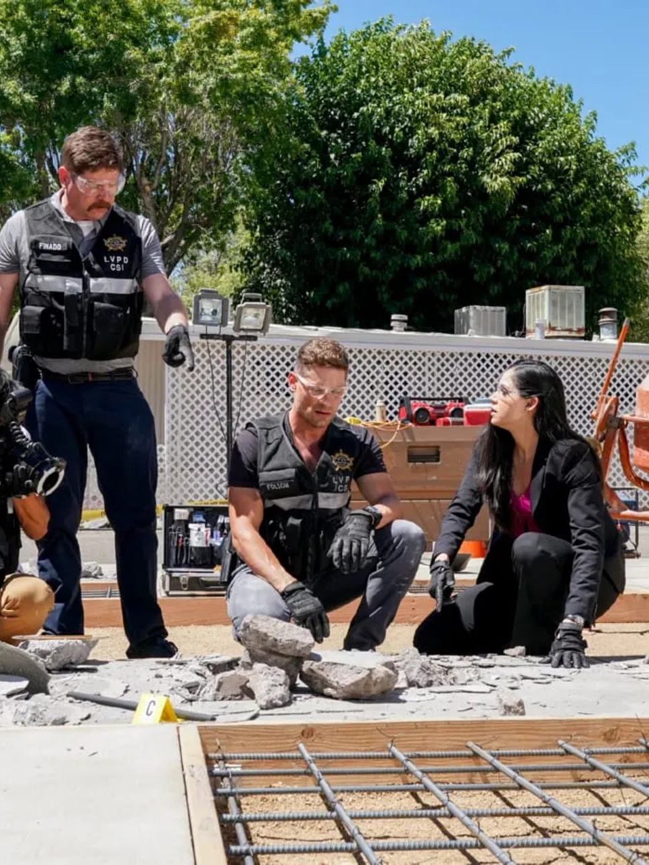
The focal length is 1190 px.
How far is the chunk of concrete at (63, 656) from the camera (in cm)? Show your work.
Edges: (17, 646), (96, 645)
Actual size across the view ≈ 27.1 cm
Apparent size = √((96 - 17)² + (646 - 645)²) = 79 px
Depth = focal length · actual size / apparent size = 1190 · 27.1 / 79 = 408.2 cm
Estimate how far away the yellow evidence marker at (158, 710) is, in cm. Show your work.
Edges: (132, 720), (178, 720)
Actual size across the view ≈ 13.1 cm
Apparent size = 178 - 132 = 46 px
Depth = focal length · actual size / apparent size = 1190 · 13.1 / 46 = 338.9 cm
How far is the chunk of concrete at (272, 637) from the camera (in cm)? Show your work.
Edges: (239, 629), (316, 643)
Actual size across the view ≈ 24.8 cm
Apparent size = √((316 - 239)² + (643 - 629)²) = 78 px
Depth = focal length · actual size / apparent size = 1190 · 24.8 / 78 = 378.4 cm
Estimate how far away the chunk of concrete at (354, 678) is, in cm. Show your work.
Edges: (299, 675), (398, 675)
Actual size across the view ≈ 30.3 cm
Apparent size = 398 - 299 = 99 px
Depth = focal length · actual size / apparent size = 1190 · 30.3 / 99 = 364.2 cm
